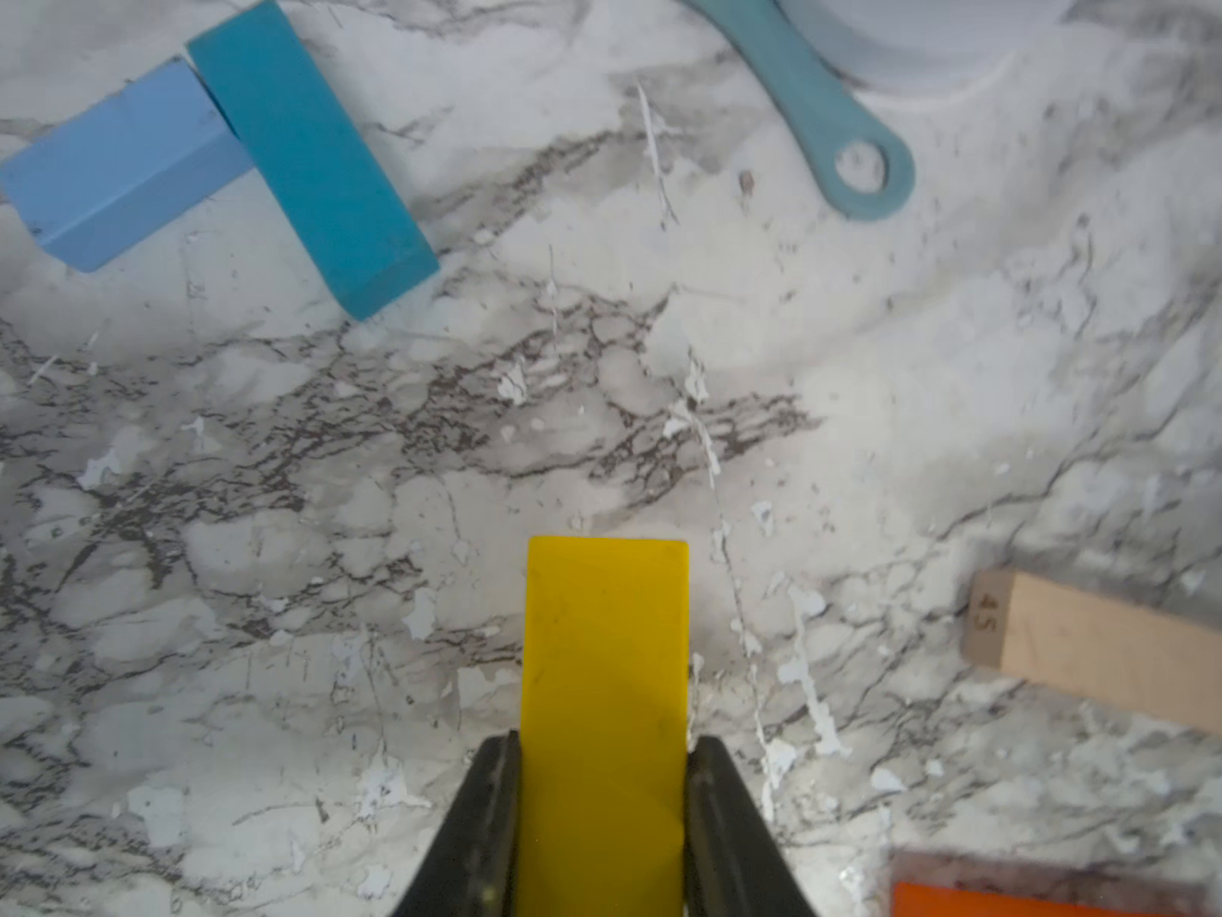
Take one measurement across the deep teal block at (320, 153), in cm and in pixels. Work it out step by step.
Physical size ≈ 2.9 cm
Edge pixels: (268, 185), (358, 131)
Apparent size = √((358 - 268)² + (185 - 131)²) = 105 px
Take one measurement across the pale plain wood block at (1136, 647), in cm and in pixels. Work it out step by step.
Physical size ≈ 2.6 cm
Edge pixels: (1119, 707), (1148, 606)
Apparent size = √((1148 - 1119)² + (707 - 606)²) = 105 px
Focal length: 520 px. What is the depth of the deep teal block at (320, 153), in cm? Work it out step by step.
Distance from the camera = focal length × physical size / apparent size = 520 × 2.9 / 105 = 14.4 cm
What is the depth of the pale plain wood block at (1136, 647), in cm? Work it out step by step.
Distance from the camera = focal length × physical size / apparent size = 520 × 2.6 / 105 = 12.9 cm
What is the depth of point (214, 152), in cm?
15.0
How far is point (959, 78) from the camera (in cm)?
15.9
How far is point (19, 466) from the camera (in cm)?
14.8
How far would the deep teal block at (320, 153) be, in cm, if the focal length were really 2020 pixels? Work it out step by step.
Distance from the camera = focal length × physical size / apparent size = 2020 × 2.9 / 105 = 55.8 cm
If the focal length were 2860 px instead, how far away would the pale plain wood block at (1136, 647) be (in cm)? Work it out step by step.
Distance from the camera = focal length × physical size / apparent size = 2860 × 2.6 / 105 = 70.8 cm
